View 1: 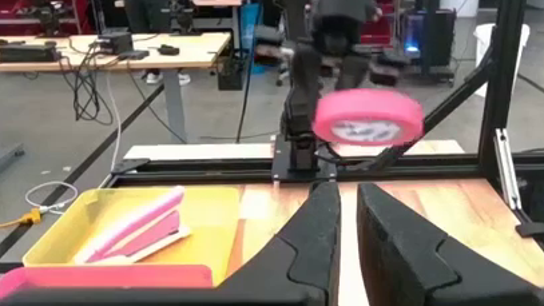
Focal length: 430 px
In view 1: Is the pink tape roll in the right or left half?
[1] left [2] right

[2] right

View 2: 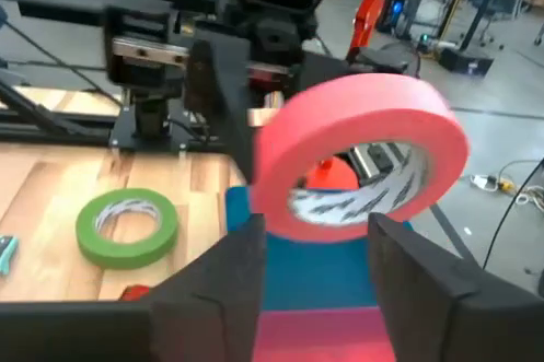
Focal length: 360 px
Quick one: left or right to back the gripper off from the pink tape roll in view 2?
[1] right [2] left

[2] left

